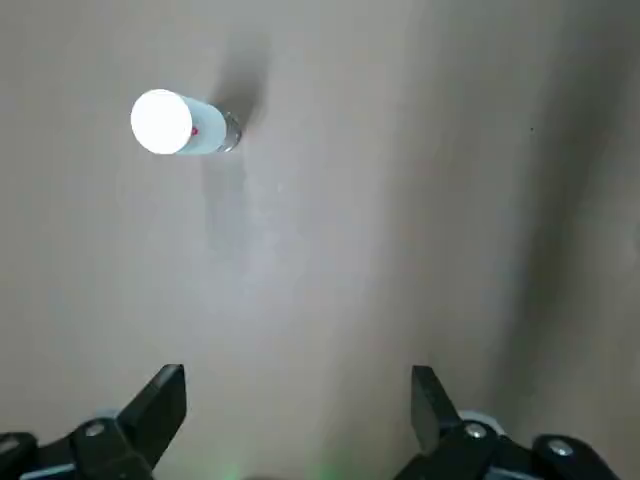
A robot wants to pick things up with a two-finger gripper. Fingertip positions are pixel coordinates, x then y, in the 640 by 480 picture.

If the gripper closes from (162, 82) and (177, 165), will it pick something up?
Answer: Yes

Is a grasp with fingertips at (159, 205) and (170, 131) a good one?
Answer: No

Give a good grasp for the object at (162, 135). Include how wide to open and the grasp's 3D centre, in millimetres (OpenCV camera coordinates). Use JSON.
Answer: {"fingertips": [[171, 163], [178, 83]], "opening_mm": 79, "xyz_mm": [-150, -124, 394]}

